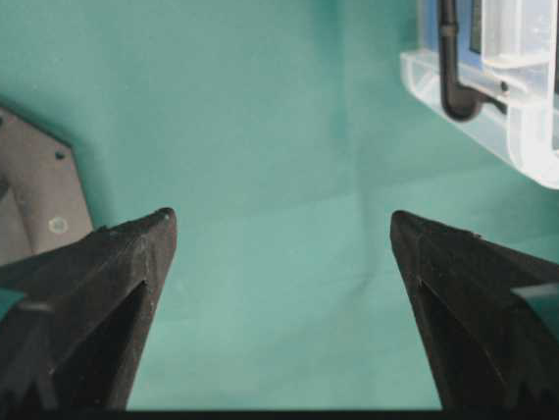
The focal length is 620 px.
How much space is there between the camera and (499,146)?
0.308m

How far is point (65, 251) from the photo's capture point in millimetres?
123

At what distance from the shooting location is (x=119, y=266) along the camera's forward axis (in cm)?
12.2

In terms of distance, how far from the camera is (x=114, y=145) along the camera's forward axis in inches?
16.27

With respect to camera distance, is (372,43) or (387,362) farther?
(387,362)

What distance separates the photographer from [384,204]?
0.467 meters

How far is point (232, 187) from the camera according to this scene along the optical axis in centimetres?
44.0

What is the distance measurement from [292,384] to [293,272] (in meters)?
0.106

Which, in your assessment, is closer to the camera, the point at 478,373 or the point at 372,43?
the point at 478,373

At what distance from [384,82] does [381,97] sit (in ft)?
0.034

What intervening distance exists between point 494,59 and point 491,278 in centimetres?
17.3

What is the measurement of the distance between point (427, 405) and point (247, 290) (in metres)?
0.207

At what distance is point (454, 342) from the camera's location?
0.134 meters

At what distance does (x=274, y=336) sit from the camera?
49.7 cm

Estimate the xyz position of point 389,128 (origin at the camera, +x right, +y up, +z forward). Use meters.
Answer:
(0.078, 0.058, 0.443)

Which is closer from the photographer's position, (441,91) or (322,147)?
(441,91)

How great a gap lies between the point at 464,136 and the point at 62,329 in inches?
15.84

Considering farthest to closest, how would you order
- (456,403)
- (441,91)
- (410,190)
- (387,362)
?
(387,362) → (410,190) → (441,91) → (456,403)

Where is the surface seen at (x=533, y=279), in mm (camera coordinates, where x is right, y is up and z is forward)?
(44, -12, 107)

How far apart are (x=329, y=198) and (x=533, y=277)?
0.349 m

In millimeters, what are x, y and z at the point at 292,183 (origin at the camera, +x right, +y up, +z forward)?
(9, 19, 447)

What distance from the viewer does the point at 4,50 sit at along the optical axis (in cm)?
37.8

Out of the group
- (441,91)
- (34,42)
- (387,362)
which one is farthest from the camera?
(387,362)
